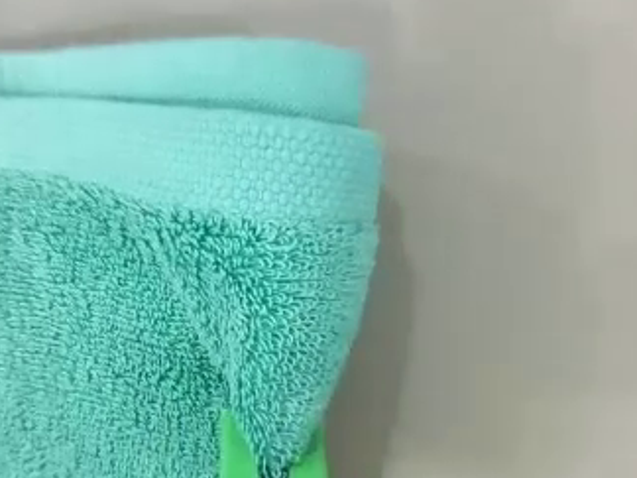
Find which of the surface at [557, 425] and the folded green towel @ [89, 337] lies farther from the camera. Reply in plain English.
The more distant is the surface at [557, 425].
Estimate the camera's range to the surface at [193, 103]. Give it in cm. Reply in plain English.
Approximately 13.4 cm.
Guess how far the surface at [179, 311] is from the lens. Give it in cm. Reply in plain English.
Maybe 14.1 cm.
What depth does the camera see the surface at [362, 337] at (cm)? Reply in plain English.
18.6 cm or so.
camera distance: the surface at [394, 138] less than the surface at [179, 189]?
No.
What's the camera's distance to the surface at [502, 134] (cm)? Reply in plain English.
Roughly 18.3 cm.
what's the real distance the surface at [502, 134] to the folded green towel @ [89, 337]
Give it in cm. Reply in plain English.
Just about 11.5 cm.
